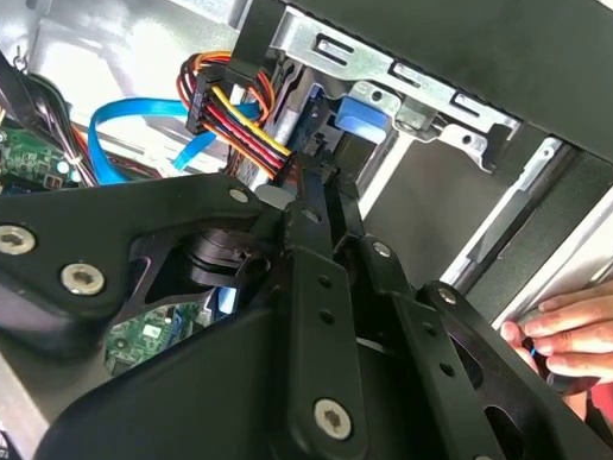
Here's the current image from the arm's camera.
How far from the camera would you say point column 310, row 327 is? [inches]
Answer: 3.1 in
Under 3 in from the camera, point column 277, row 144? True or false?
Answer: False
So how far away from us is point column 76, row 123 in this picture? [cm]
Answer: 30.5 cm
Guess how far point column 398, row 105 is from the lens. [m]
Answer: 0.154 m
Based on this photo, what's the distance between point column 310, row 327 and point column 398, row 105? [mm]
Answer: 99 mm
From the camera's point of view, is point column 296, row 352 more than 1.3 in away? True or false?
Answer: True
